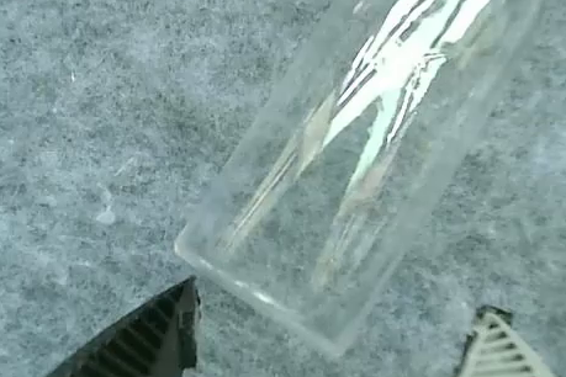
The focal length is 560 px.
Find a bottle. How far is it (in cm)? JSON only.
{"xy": [306, 222], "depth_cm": 13.8}
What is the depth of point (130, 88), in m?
0.15
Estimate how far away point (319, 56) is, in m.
0.14
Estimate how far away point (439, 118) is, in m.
0.14
